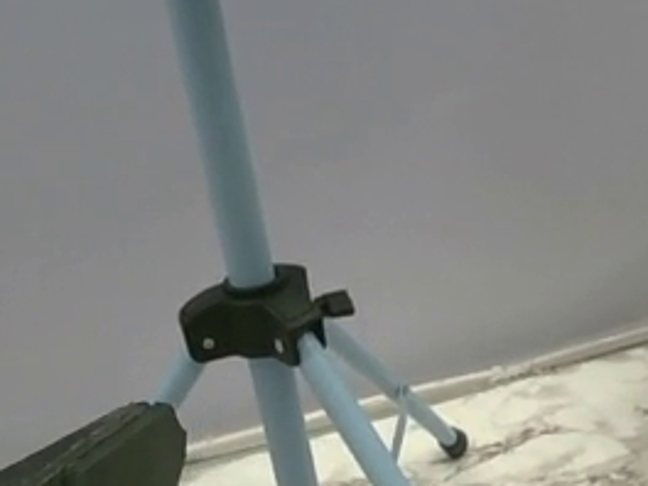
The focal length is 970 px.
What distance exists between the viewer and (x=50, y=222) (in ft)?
2.241

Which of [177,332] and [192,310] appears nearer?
[192,310]

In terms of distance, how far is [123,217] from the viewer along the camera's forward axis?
27.21 inches

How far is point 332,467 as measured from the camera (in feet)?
2.318

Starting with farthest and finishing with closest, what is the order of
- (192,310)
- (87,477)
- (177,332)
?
(177,332) > (192,310) > (87,477)

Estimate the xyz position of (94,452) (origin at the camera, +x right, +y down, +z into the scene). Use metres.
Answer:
(-0.028, 0.026, 0.124)

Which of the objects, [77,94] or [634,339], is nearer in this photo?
[77,94]

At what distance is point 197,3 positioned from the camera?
1.181 ft

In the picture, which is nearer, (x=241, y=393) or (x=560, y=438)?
(x=560, y=438)

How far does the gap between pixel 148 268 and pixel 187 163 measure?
8.3 cm

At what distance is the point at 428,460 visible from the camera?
2.280 ft

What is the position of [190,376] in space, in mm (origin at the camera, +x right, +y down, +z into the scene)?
(-55, 57, 418)

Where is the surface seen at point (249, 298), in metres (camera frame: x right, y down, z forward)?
(-0.029, 0.023, 0.403)

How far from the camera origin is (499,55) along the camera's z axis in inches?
27.44

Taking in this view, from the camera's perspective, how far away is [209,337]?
1.344 ft

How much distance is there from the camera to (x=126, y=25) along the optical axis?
64.2 cm

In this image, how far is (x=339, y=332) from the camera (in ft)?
1.619

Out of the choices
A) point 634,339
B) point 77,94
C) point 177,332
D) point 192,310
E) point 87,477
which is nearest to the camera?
point 87,477

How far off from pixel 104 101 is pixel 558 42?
0.320 metres

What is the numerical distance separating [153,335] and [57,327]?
0.065 m

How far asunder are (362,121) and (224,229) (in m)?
0.317

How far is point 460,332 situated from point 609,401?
137 mm

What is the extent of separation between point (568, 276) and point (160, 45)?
368 millimetres
